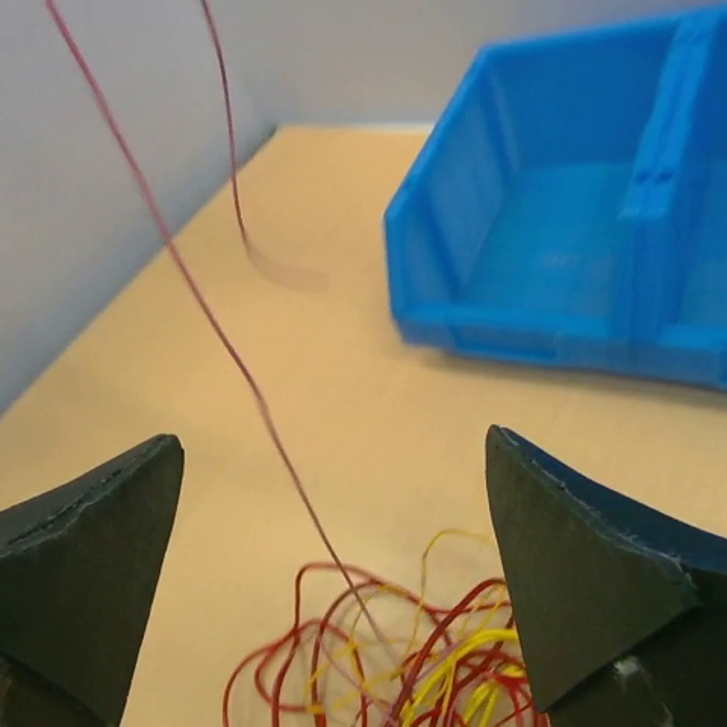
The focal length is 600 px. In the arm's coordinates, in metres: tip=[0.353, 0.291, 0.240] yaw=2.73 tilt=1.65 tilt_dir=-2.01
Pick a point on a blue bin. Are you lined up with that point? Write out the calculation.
Blue bin: pixel (573, 188)
Going straight down, the gripper lands at: (500, 687)
Offset right in the image: about 0.128 m
Offset up in the image: about 0.361 m
Image right, in the arm's axes = (cos(yaw), sin(yaw)) = (cos(2.73), sin(2.73)) = (-0.916, 0.400)
Image up, in the arm's axes = (-sin(yaw), cos(yaw)) = (-0.400, -0.916)
Move = offset right * image right + offset up * image up = 0.128 * (-0.916, 0.400) + 0.361 * (-0.400, -0.916) = (-0.262, -0.279) m
New position = tip + move = (0.353, 0.291) + (-0.262, -0.279) = (0.091, 0.012) m
Distance to move = sqrt((-0.262)^2 + (-0.279)^2) = 0.383 m
Lined up (within 0.02 m)? 0.383 >= 0.02, so no
